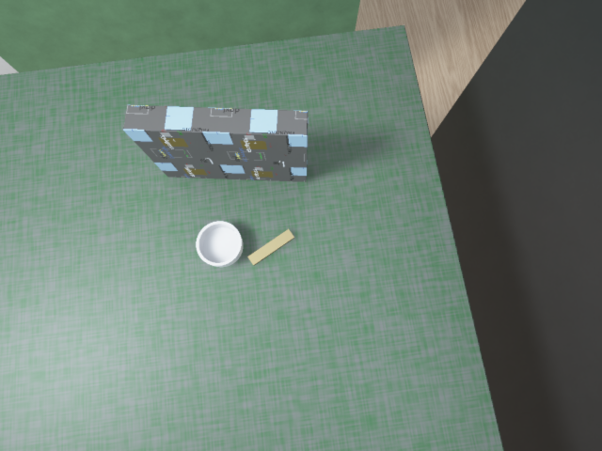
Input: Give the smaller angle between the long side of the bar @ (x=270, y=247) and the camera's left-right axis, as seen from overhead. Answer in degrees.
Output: 35
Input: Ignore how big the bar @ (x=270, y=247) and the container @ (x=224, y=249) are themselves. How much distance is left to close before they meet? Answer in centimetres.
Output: 1.1
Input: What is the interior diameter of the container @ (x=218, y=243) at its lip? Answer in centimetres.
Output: 5.6
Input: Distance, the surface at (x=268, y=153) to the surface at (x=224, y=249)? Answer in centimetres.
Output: 16.0
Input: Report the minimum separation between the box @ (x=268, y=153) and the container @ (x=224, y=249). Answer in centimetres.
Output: 7.2
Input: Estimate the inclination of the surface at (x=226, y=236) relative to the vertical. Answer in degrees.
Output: 90
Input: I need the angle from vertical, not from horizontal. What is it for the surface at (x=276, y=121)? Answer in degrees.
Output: 90
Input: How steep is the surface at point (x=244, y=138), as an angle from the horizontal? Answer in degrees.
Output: 89
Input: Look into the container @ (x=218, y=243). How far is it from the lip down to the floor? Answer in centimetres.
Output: 2.0
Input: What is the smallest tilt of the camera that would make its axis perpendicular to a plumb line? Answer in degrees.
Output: 76
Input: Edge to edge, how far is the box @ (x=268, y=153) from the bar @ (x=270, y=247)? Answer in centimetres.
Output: 7.5
